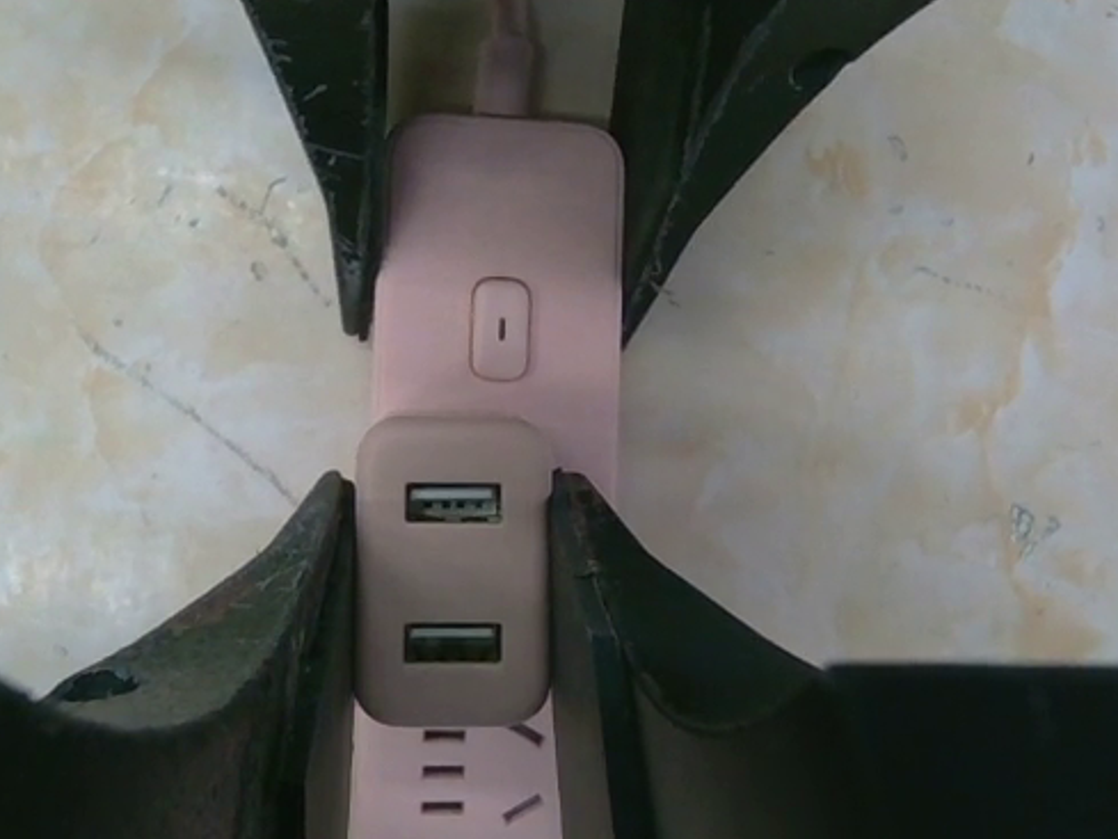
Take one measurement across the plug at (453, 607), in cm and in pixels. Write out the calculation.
Actual size: about 3.9 cm
Endpoints: (453, 417), (453, 725)
Apparent size = 725 - 417 = 308 px
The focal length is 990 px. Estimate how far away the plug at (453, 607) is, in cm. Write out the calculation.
Distance = focal length * actual size / apparent size = 990 * 3.9 / 308 = 12.5 cm
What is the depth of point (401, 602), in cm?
12.6
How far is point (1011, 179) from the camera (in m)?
0.213
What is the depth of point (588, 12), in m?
0.205
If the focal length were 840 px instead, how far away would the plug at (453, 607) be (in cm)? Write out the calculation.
Distance = focal length * actual size / apparent size = 840 * 3.9 / 308 = 10.6 cm
